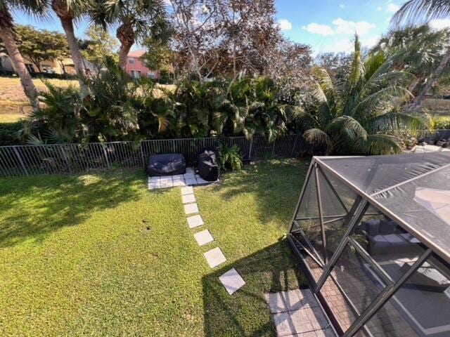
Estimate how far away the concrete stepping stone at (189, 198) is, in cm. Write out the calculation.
Edge pixels: (182, 200), (195, 197)
Real size ~ 37.7 cm
Size in the image = sqrt((195 - 182)**2 + (200 - 197)**2) = 13 px
Focal length ~ 190 px
Distance from the camera = focal length * real size / size in the image = 190 * 37.7 / 13 = 551.0 cm
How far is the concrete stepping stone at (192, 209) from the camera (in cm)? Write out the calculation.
Edge pixels: (184, 210), (197, 207)
Real size ~ 36.8 cm
Size in the image = sqrt((197 - 184)**2 + (210 - 207)**2) = 13 px
Distance from the camera = focal length * real size / size in the image = 190 * 36.8 / 13 = 537.8 cm
